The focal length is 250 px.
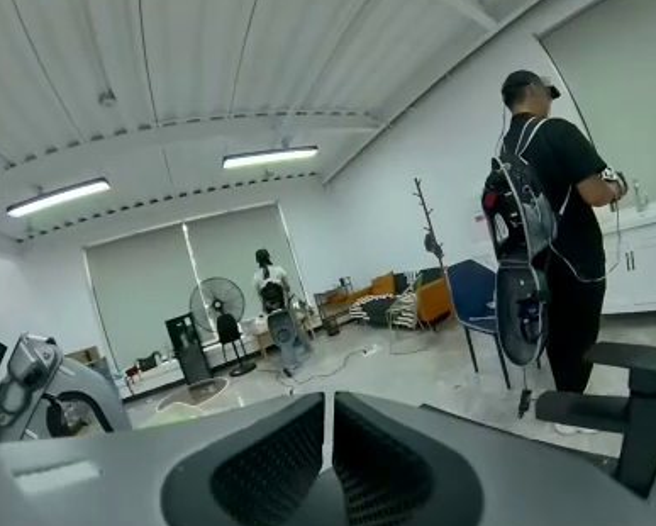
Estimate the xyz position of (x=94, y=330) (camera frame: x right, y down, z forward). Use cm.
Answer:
(-358.1, 101.6, 303.7)

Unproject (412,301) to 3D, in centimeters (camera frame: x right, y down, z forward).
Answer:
(97.4, 43.7, 284.3)

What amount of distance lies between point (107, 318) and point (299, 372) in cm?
314.0

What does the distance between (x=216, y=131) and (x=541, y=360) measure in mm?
3394

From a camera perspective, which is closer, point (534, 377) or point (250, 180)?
point (534, 377)

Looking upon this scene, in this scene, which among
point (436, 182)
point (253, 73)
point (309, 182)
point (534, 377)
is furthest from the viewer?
point (309, 182)

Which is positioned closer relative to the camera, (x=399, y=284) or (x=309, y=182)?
(x=399, y=284)

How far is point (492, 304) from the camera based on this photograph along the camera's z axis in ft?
5.55

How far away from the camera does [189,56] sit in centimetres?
144.2

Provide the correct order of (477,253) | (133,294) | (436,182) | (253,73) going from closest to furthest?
(253,73)
(477,253)
(436,182)
(133,294)

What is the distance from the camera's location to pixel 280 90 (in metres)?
2.20

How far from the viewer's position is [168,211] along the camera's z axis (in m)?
3.70

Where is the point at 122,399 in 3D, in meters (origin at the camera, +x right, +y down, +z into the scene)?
(-3.094, 2.053, 2.964)

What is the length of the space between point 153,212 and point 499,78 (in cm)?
485.4

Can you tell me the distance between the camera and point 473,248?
249.0 cm

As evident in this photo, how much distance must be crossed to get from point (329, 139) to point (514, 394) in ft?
12.01

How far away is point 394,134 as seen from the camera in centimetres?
323.8

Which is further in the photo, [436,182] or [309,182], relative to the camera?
[309,182]

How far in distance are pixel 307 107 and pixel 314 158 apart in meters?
1.44

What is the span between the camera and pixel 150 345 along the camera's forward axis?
3435 millimetres

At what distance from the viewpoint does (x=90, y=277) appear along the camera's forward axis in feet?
10.29

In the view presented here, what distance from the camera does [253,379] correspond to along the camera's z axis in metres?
2.98

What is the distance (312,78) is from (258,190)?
2.51m
